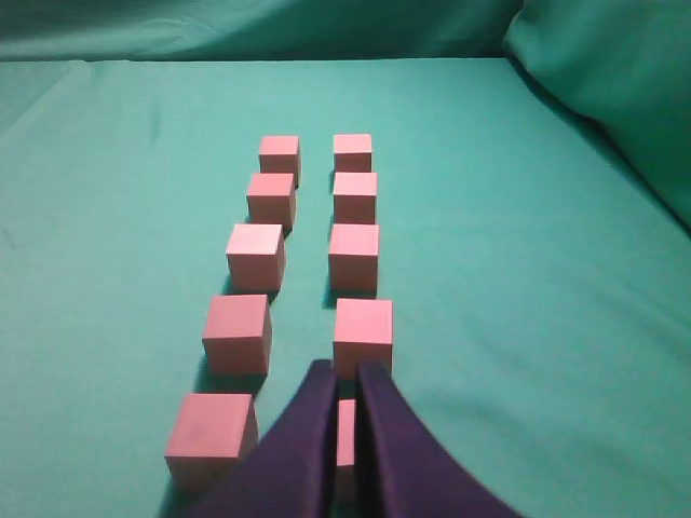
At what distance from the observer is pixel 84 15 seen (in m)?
0.684

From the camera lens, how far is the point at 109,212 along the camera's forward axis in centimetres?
40.7

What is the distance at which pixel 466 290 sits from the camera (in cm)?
33.5

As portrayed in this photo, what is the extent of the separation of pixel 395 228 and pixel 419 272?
2.07 inches

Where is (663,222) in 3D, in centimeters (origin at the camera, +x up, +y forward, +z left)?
(1.2, 39.4, -23.2)

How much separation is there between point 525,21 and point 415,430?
2.135 feet

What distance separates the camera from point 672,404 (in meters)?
0.267

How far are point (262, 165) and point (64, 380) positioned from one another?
0.676 ft

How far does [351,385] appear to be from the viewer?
26.9cm

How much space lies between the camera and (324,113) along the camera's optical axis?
0.552 m

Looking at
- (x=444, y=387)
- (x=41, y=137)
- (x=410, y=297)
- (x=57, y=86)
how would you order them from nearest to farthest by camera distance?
(x=444, y=387)
(x=410, y=297)
(x=41, y=137)
(x=57, y=86)

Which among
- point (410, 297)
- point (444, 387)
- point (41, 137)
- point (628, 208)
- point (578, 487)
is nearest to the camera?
point (578, 487)

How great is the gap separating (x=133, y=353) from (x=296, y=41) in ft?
1.700

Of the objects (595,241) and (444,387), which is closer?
(444,387)

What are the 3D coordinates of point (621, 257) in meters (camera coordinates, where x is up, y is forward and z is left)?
(-0.012, 0.361, -0.185)

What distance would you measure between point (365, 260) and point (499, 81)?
0.394 metres

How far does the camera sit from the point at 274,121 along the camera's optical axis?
21.09 inches

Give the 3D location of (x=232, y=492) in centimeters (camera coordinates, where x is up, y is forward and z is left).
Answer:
(-3.3, 6.9, 1.5)

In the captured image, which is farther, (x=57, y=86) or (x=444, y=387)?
(x=57, y=86)

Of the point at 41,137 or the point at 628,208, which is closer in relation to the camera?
the point at 628,208

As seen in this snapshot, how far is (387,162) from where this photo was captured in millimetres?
470

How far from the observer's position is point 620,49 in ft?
1.501

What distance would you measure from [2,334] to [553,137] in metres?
0.465
